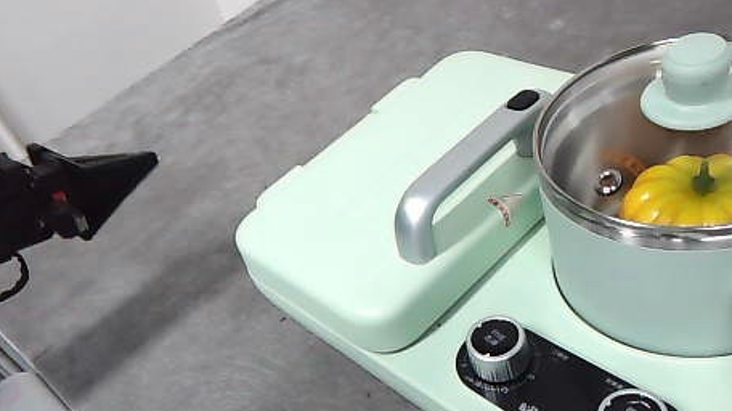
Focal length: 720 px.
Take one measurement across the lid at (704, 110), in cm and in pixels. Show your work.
Physical size ≈ 10.1 cm
Edge pixels: (704, 34), (704, 246)
Size in the image = 246 - 34 = 212 px
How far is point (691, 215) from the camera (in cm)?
37.1
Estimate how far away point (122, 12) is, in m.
1.44
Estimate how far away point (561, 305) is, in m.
0.43
